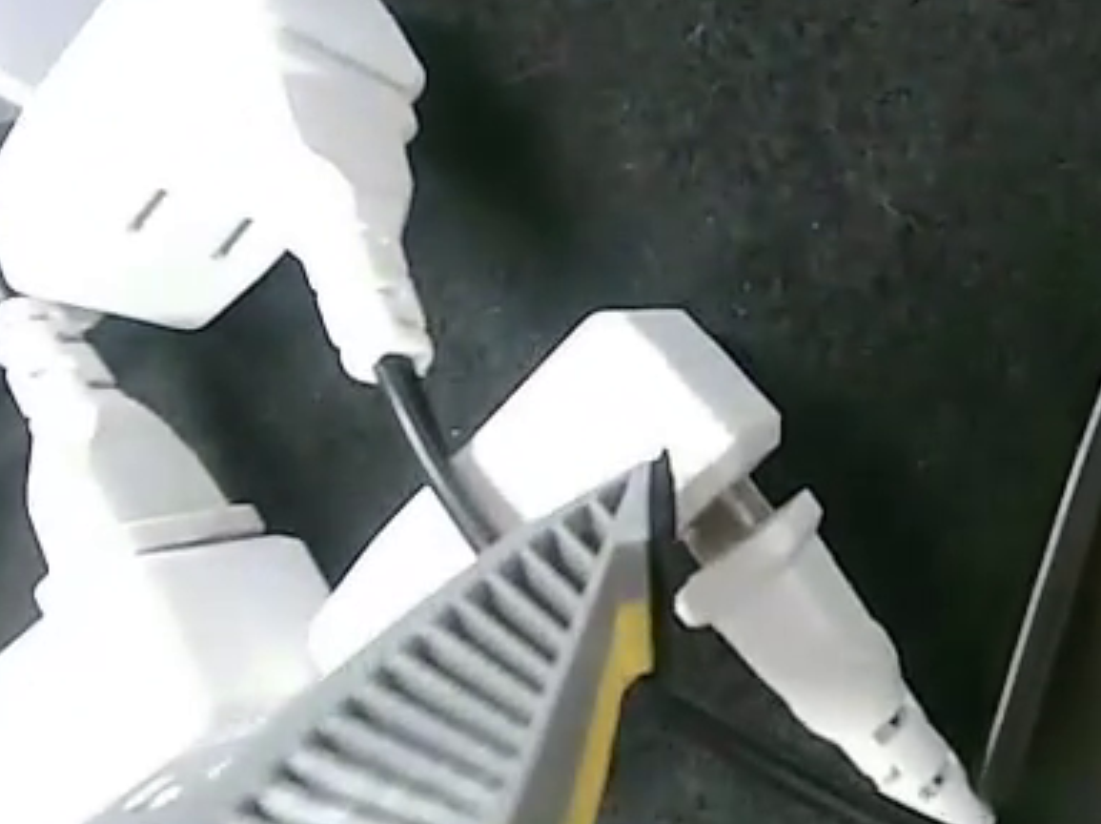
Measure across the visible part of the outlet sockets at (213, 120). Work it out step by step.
True size ≈ 4.4 cm
Endpoints: (43, 77), (411, 170)
Size in the image = √((411 - 43)² + (170 - 77)²) = 380 px
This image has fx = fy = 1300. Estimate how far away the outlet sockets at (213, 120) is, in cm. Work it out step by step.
Distance = focal length × true size / size in the image = 1300 × 4.4 / 380 = 15.1 cm
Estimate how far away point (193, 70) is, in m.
0.143
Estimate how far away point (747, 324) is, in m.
0.153
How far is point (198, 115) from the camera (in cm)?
14.5
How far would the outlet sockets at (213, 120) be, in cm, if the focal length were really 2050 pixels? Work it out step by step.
Distance = focal length × true size / size in the image = 2050 × 4.4 / 380 = 23.7 cm
